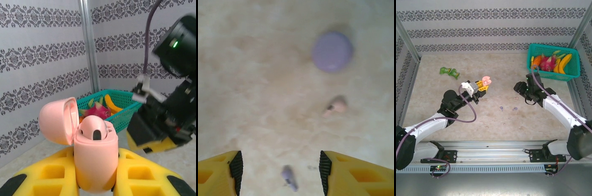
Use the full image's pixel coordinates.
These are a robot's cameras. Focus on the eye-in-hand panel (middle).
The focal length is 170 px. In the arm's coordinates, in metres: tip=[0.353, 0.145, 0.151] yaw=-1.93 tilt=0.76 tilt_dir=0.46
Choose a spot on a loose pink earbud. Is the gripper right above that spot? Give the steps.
Loose pink earbud: pixel (335, 106)
Going straight down, the gripper lands at: (344, 127)
Offset right in the image ≈ -0.010 m
Offset up in the image ≈ 0.026 m
Image right, in the arm's axes = (cos(yaw), sin(yaw)) = (cos(-1.93), sin(-1.93)) = (-0.352, -0.936)
Image up, in the arm's axes = (-sin(yaw), cos(yaw)) = (0.936, -0.352)
Move = offset right × image right + offset up × image up = -0.010 × (-0.352, -0.936) + 0.026 × (0.936, -0.352) = (0.028, 0.000) m
Target = tip + move = (0.353, 0.145) + (0.028, 0.000) = (0.381, 0.145) m
Distance to move = √(0.028² + 0.000²) = 0.028 m
Lined up (within 0.02 m)? 0.028 ≥ 0.02, so no
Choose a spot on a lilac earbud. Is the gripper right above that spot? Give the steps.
Lilac earbud: pixel (289, 177)
Going straight down, the gripper lands at: (344, 127)
Offset right in the image ≈ -0.078 m
Offset up in the image ≈ -0.080 m
Image right, in the arm's axes = (cos(yaw), sin(yaw)) = (cos(-1.93), sin(-1.93)) = (-0.352, -0.936)
Image up, in the arm's axes = (-sin(yaw), cos(yaw)) = (0.936, -0.352)
Move = offset right × image right + offset up × image up = -0.078 × (-0.352, -0.936) + (-0.080) × (0.936, -0.352) = (-0.047, 0.101) m
Target = tip + move = (0.353, 0.145) + (-0.047, 0.101) = (0.306, 0.246) m
Distance to move = √((-0.047)² + 0.101²) = 0.111 m
Lined up (within 0.02 m)? 0.111 ≥ 0.02, so no
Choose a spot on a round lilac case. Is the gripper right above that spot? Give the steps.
Round lilac case: pixel (332, 51)
Going straight down, the gripper lands at: (344, 127)
Offset right in the image ≈ -0.007 m
Offset up in the image ≈ 0.092 m
Image right, in the arm's axes = (cos(yaw), sin(yaw)) = (cos(-1.93), sin(-1.93)) = (-0.352, -0.936)
Image up, in the arm's axes = (-sin(yaw), cos(yaw)) = (0.936, -0.352)
Move = offset right × image right + offset up × image up = -0.007 × (-0.352, -0.936) + 0.092 × (0.936, -0.352) = (0.089, -0.026) m
Target = tip + move = (0.353, 0.145) + (0.089, -0.026) = (0.442, 0.119) m
Distance to move = √(0.089² + (-0.026)²) = 0.093 m
Lined up (within 0.02 m)? 0.093 ≥ 0.02, so no
